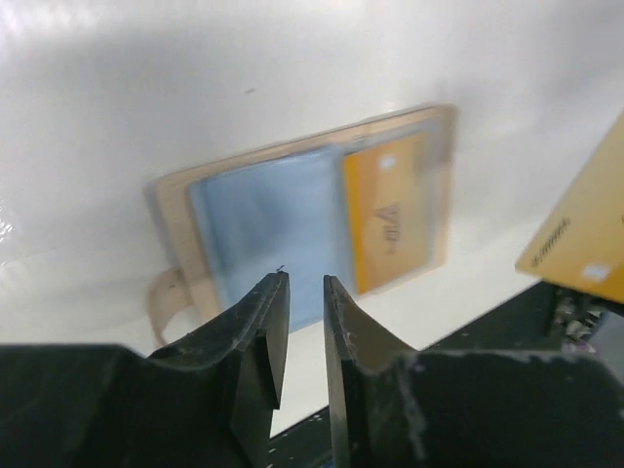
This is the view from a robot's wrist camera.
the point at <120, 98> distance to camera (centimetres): 13.3
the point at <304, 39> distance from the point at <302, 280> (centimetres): 11.4
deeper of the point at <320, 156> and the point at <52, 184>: point at <320, 156>
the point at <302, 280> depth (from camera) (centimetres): 20.2
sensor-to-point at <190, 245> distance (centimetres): 16.4
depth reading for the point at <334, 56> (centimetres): 16.7
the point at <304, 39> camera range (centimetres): 15.7
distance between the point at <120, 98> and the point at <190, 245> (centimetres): 6.2
